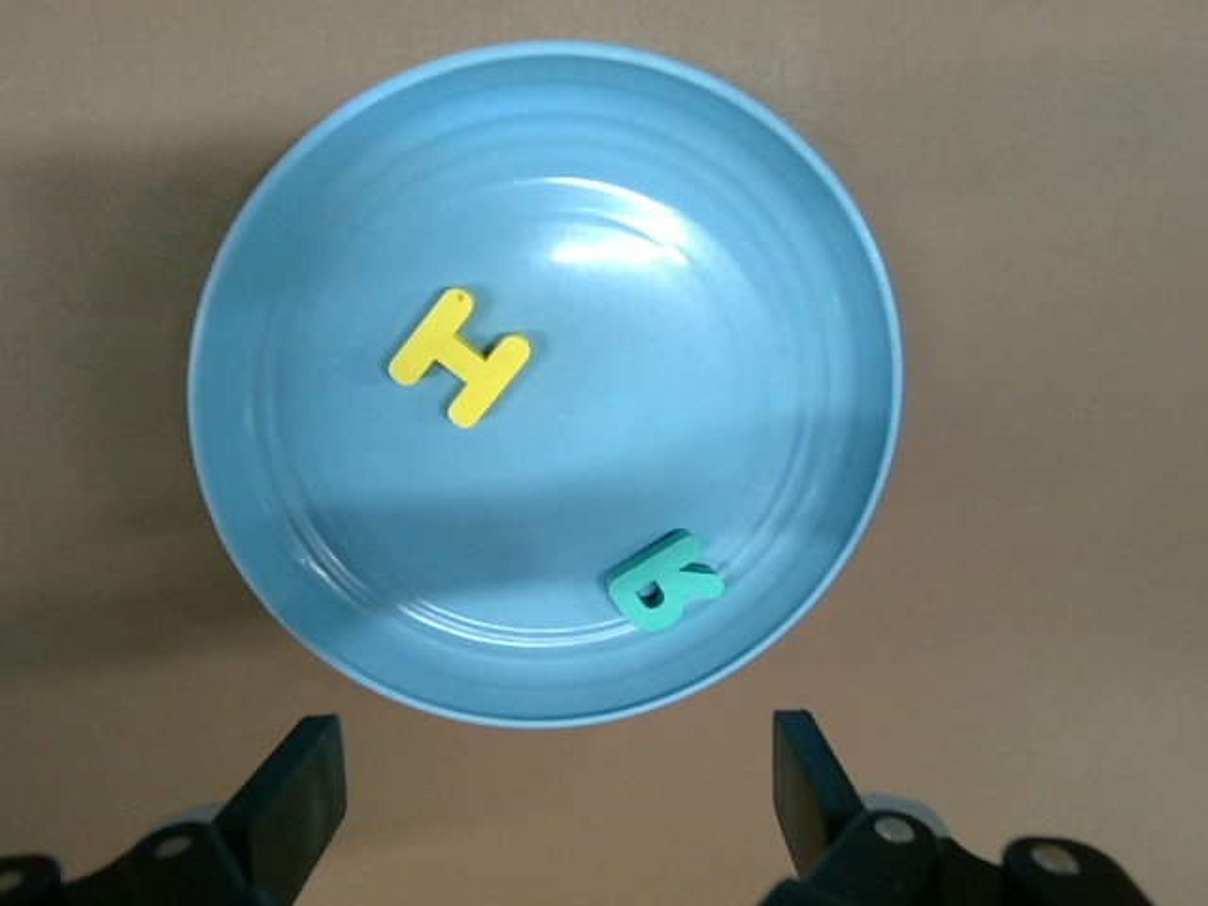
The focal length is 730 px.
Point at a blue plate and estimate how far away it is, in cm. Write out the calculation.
Pixel: (631, 218)
Edge pixels: (189, 385), (899, 385)
Apparent size = 899 - 189 = 710 px
True size: about 19.3 cm
Distance = focal length * true size / apparent size = 730 * 19.3 / 710 = 19.8 cm
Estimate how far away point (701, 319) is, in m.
0.218
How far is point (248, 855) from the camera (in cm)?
11.1
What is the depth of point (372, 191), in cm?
18.7
